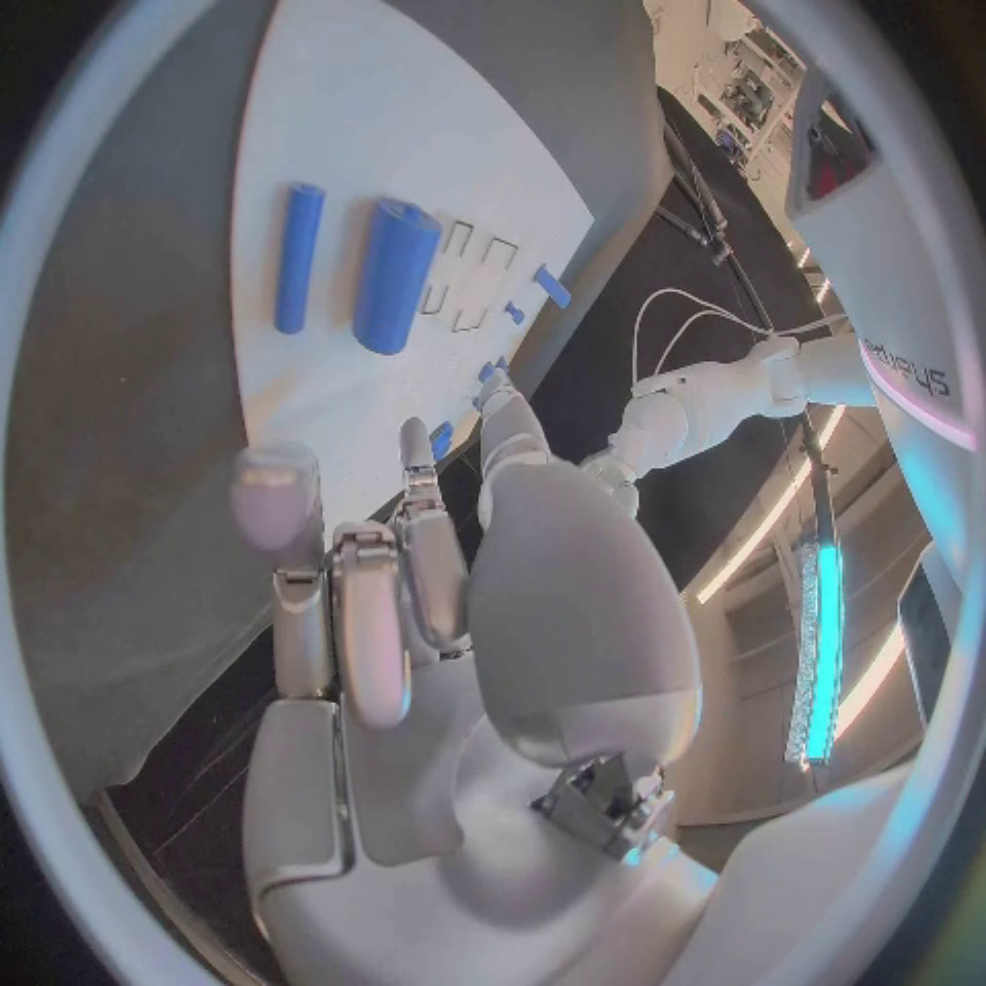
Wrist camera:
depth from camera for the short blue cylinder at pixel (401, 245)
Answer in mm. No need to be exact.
95
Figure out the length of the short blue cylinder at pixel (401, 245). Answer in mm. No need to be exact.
60
